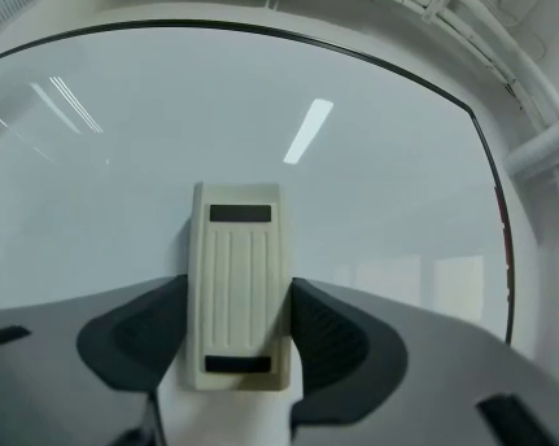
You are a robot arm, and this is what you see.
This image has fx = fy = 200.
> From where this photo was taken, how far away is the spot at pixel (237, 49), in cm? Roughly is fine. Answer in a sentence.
The spot at pixel (237, 49) sits about 17 centimeters away.
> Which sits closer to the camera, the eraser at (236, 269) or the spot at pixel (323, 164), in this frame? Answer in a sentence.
That would be the eraser at (236, 269).
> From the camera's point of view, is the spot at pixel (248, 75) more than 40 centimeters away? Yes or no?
no
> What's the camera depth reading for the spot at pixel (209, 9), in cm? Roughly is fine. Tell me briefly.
Close to 59 centimeters.
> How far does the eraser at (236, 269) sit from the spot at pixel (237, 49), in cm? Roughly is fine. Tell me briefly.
roughly 24 centimeters
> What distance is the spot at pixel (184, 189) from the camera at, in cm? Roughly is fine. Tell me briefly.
Approximately 13 centimeters.
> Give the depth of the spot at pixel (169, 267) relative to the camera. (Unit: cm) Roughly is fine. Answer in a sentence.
The spot at pixel (169, 267) sits about 12 centimeters away.
